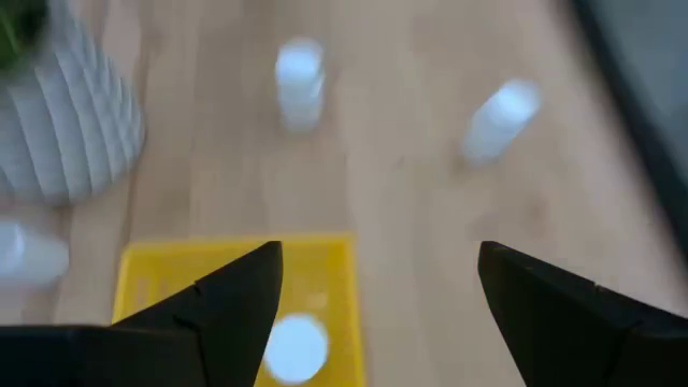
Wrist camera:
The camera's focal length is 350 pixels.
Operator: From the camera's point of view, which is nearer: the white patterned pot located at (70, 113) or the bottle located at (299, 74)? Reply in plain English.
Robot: That's the white patterned pot.
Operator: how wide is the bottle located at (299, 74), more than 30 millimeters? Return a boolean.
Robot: True
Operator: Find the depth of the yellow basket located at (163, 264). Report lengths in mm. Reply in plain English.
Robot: 272 millimeters.
